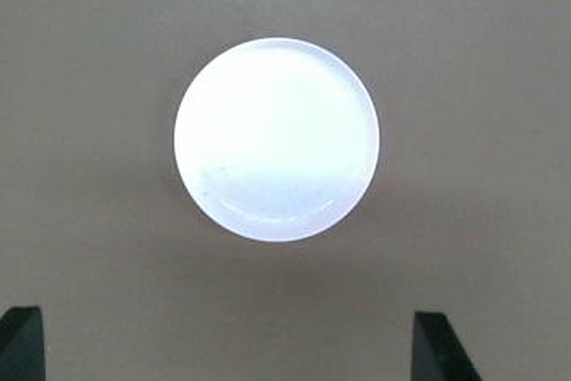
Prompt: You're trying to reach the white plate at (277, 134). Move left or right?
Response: right

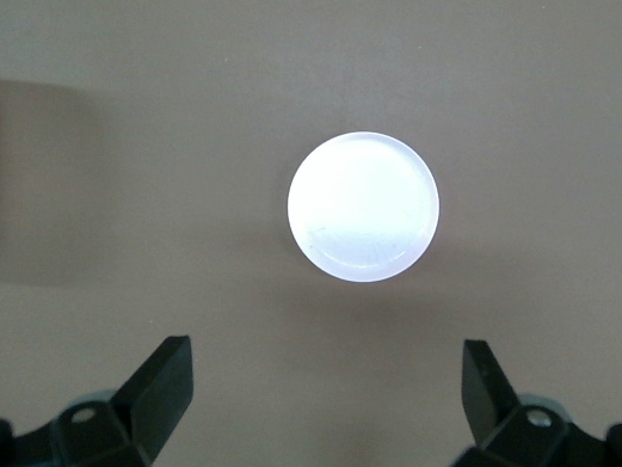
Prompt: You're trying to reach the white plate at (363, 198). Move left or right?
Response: right

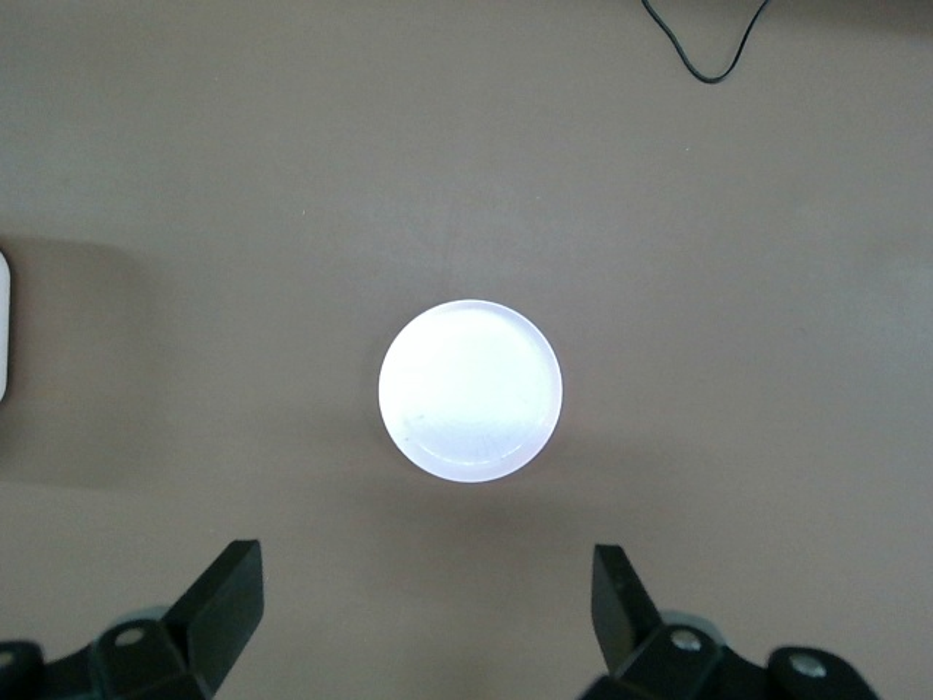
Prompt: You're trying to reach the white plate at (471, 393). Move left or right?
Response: right

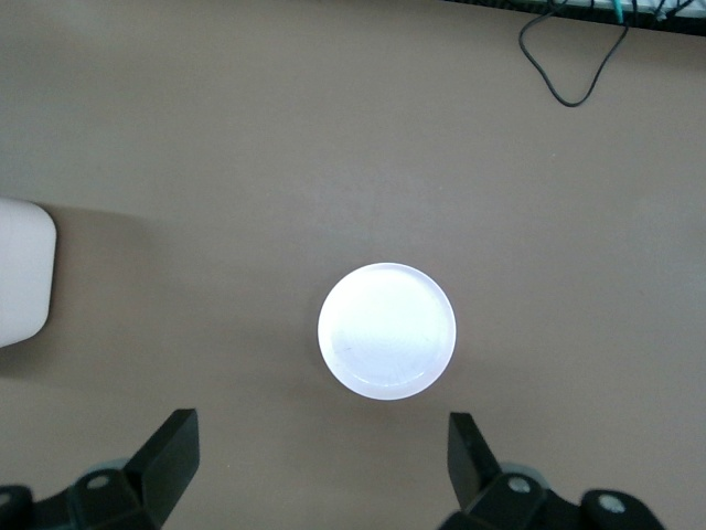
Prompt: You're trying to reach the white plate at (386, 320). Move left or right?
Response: right

